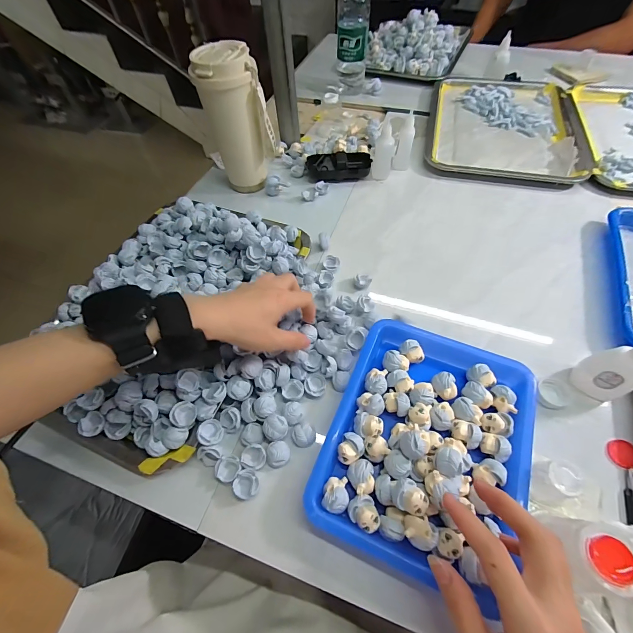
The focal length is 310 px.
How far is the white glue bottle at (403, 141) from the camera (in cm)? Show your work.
Opposite edges: (411, 111), (399, 171)
Actual size ≈ 10.4 cm
Apparent size = sqrt((411 - 399)^2 + (171 - 111)^2) = 61 px
Depth = focal length * actual size / apparent size = 310 * 10.4 / 61 = 52.9 cm
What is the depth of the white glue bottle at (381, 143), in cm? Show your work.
Opposite edges: (389, 115), (374, 179)
Actual size ≈ 11.1 cm
Apparent size = sqrt((389 - 374)^2 + (179 - 115)^2) = 66 px
Depth = focal length * actual size / apparent size = 310 * 11.1 / 66 = 52.1 cm
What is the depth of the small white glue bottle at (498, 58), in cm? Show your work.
Opposite edges: (511, 30), (490, 79)
Actual size ≈ 11.5 cm
Apparent size = sqrt((511 - 490)^2 + (79 - 30)^2) = 53 px
Depth = focal length * actual size / apparent size = 310 * 11.5 / 53 = 67.3 cm
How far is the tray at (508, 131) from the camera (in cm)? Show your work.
Opposite edges: (425, 133), (588, 142)
Actual size ≈ 32.1 cm
Apparent size = sqrt((588 - 425)^2 + (142 - 133)^2) = 163 px
Depth = focal length * actual size / apparent size = 310 * 32.1 / 163 = 61.0 cm
